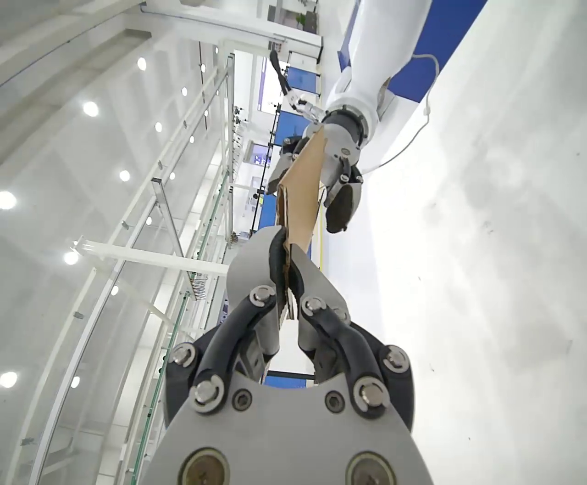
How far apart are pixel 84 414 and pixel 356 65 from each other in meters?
5.837

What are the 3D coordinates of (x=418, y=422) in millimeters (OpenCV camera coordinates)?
(247, 323, 385)

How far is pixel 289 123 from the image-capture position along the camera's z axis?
4.684 m

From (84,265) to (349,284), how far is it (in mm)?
4512

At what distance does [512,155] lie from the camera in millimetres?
306

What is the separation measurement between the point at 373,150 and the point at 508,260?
2.415 metres

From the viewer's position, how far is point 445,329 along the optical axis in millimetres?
380

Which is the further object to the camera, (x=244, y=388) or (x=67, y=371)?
(x=67, y=371)

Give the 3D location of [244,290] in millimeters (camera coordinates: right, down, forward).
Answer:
(-18, 18, 97)

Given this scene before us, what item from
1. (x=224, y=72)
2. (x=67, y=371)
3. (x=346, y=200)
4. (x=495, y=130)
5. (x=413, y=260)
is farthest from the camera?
(x=224, y=72)

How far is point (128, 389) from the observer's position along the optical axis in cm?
454.3

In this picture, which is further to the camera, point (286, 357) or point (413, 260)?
point (286, 357)

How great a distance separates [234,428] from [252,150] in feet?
25.288

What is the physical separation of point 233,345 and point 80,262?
16.773 ft

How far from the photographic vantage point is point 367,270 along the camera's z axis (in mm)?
1933

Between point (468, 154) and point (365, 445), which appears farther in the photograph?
point (468, 154)

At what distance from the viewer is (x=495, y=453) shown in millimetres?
246

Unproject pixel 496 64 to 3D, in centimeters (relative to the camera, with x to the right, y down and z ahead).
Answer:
(37.1, -32.4, 33.8)

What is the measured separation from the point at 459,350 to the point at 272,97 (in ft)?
25.054

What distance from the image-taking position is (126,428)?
4.241 m

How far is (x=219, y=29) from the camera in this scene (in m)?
5.111

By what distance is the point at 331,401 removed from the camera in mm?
62

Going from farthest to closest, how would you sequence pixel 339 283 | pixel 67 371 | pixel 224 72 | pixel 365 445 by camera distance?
pixel 224 72 → pixel 67 371 → pixel 339 283 → pixel 365 445
